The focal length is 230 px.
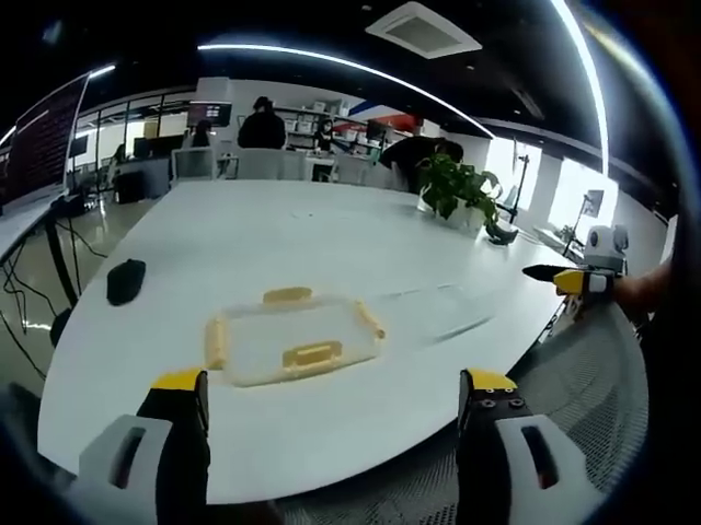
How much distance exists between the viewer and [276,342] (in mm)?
240

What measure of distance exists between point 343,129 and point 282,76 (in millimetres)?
2172

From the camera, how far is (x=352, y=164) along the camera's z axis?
2.723 meters

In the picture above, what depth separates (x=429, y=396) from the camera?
20.5cm

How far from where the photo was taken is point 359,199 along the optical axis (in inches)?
38.01

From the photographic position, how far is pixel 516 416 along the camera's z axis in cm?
5.6

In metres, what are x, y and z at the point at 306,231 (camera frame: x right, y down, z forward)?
(-0.088, -0.081, 0.543)

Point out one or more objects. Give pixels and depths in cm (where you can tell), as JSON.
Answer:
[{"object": "potted plant", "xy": [455, 191], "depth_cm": 77.3}, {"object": "clear plastic food container", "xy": [290, 335]}, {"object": "white table", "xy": [274, 230], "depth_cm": 51.9}, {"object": "black mouse", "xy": [125, 280]}]

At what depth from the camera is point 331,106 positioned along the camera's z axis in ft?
16.527

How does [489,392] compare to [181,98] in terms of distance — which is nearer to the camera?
[489,392]

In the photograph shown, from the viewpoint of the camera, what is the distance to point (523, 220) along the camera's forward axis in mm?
4261

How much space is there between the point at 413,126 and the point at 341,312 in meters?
6.998

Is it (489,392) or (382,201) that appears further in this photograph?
(382,201)

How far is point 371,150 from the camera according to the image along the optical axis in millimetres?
5137

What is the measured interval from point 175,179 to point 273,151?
45.08 inches

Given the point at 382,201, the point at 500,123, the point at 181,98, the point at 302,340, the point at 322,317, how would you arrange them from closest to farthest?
the point at 302,340
the point at 322,317
the point at 382,201
the point at 181,98
the point at 500,123

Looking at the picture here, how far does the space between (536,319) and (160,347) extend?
643 millimetres

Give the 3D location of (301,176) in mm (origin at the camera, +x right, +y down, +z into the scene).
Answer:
(-292, -624, 1531)
